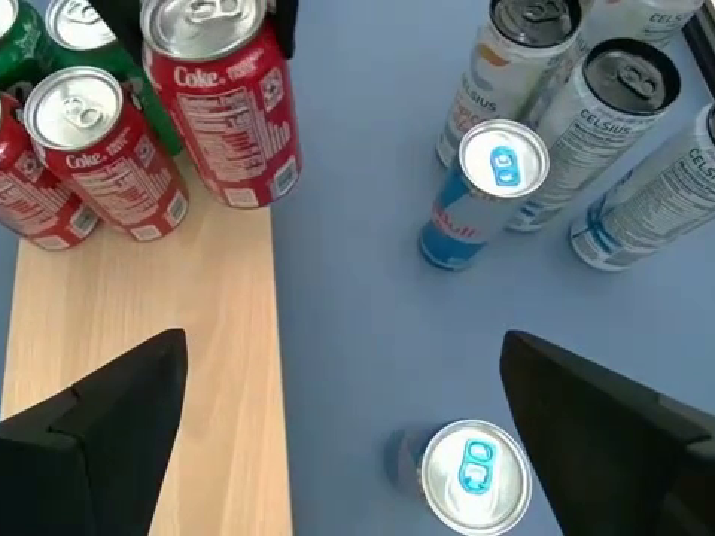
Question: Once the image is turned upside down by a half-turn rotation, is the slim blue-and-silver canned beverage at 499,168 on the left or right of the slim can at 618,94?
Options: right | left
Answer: right

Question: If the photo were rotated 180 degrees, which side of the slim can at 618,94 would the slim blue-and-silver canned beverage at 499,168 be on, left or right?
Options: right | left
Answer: right

